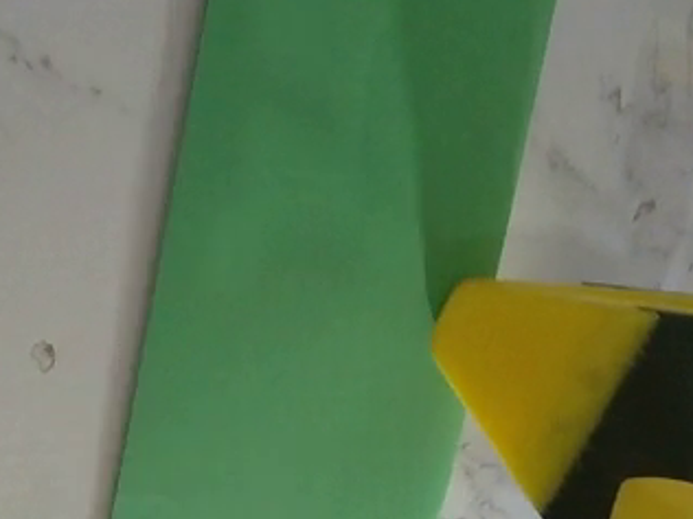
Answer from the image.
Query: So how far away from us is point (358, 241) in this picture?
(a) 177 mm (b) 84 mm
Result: (a) 177 mm
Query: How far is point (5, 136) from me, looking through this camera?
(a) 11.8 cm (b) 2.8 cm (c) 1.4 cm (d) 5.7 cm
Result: (a) 11.8 cm
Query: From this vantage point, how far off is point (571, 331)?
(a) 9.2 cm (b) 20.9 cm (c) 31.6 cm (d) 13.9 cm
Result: (d) 13.9 cm
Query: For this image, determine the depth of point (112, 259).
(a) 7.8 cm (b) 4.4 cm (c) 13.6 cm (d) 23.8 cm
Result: (c) 13.6 cm
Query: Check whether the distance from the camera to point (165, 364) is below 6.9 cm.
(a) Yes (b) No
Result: (b) No
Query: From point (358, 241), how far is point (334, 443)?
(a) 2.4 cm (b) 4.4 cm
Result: (b) 4.4 cm
